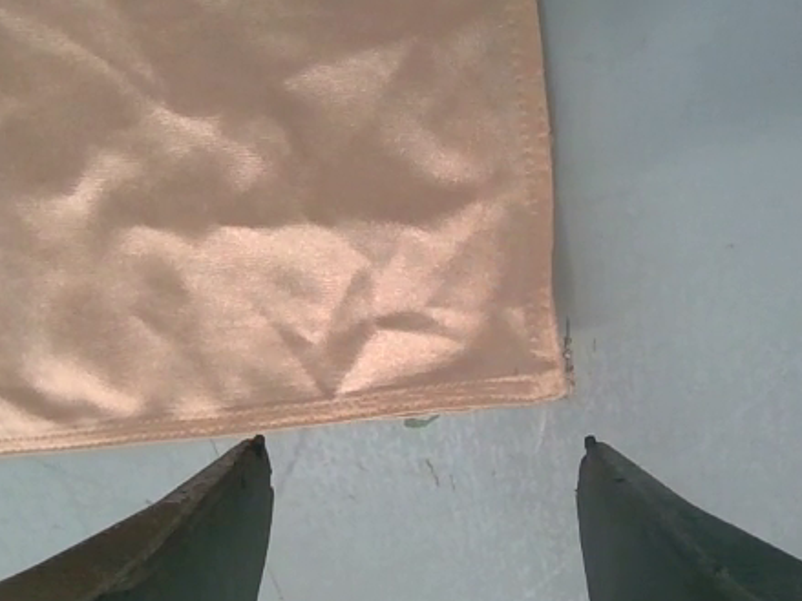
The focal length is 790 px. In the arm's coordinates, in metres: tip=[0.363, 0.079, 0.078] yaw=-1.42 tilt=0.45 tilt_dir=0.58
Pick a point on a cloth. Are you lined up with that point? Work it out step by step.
Cloth: at (103, 181)
Where the gripper would land: (473, 317)
Error right in the image ≈ -0.098 m
Error up in the image ≈ 0.032 m
Image right, in the arm's axes = (cos(yaw), sin(yaw)) = (cos(-1.42), sin(-1.42)) = (0.150, -0.989)
Image up, in the arm's axes = (-sin(yaw), cos(yaw)) = (0.989, 0.150)
Move = error right · image right + error up · image up = -0.098 · (0.150, -0.989) + 0.032 · (0.989, 0.150) = (0.017, 0.102) m
Target = tip + move = (0.363, 0.079) + (0.017, 0.102) = (0.380, 0.181) m
Distance to move = √(0.017² + 0.102²) = 0.103 m
Lined up (within 0.02 m)? 0.103 ≥ 0.02, so no
